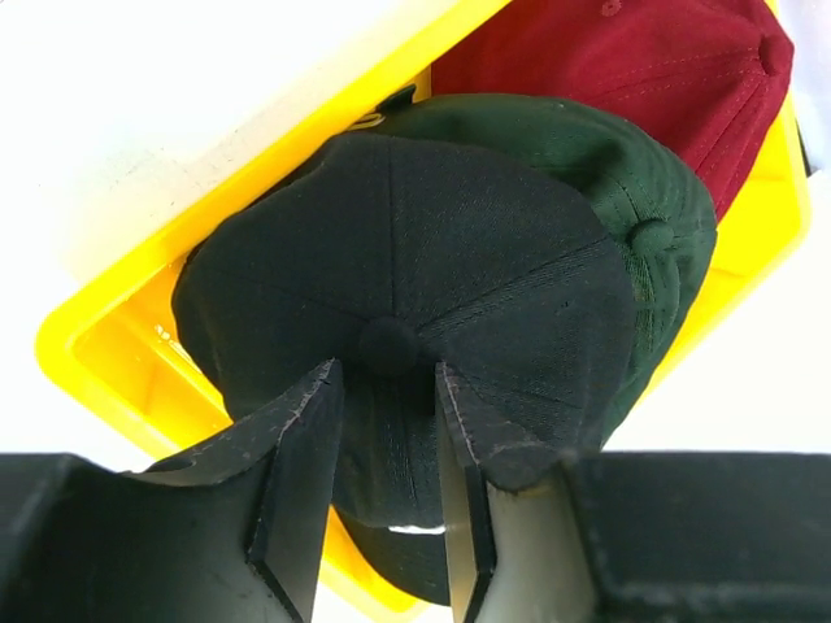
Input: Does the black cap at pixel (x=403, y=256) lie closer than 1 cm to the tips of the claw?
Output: no
